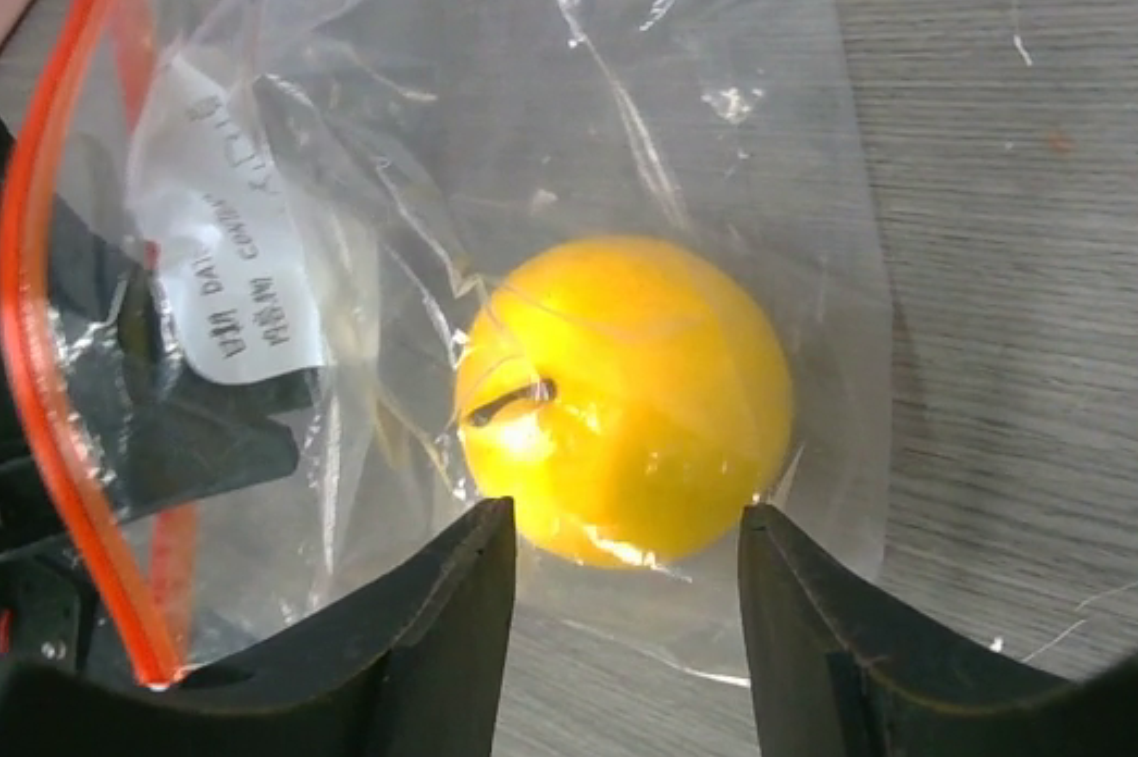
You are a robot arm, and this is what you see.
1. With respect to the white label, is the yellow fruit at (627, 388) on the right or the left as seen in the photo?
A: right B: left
A
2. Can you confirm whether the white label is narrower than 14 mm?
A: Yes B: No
B
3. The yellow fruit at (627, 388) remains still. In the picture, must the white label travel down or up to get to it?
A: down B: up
A
